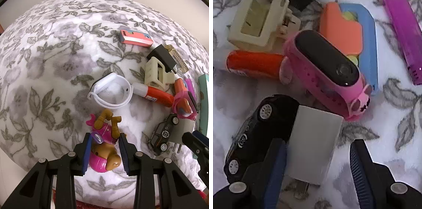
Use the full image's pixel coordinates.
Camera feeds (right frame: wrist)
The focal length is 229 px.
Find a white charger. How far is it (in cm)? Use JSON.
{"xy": [314, 145], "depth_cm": 12.8}
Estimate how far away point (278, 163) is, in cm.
10.1
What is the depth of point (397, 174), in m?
0.146
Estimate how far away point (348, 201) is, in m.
0.148
